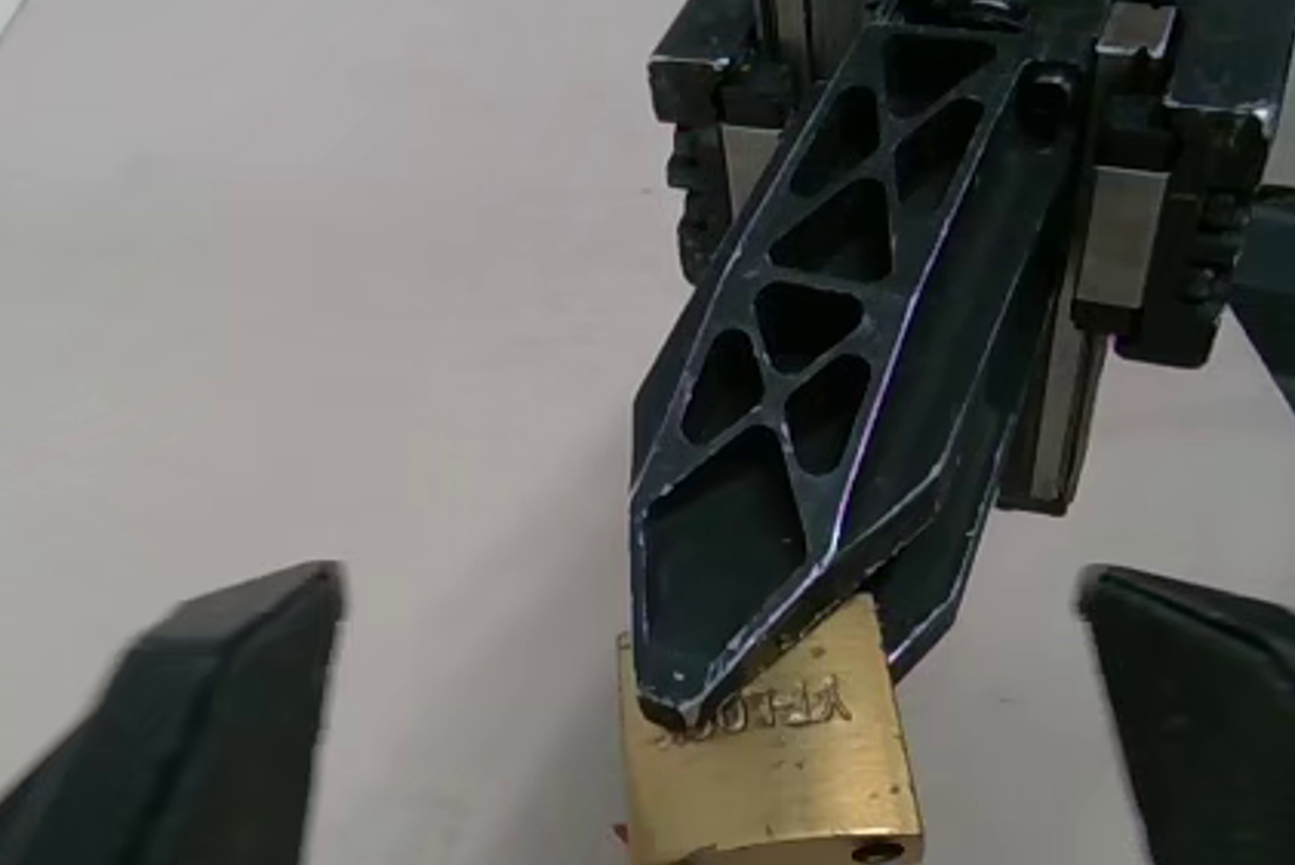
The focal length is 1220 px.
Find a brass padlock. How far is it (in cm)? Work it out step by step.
Location: (785, 795)
Opposite edges: (628, 778), (898, 729)
Apparent span = √((898 − 628)² + (778 − 729)²) = 274 px
Real span ≈ 2.1 cm
Depth = focal length × real span / apparent span = 1220 × 2.1 / 274 = 9.4 cm
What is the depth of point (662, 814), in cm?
9.4
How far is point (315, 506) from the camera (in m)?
0.271
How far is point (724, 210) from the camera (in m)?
0.136
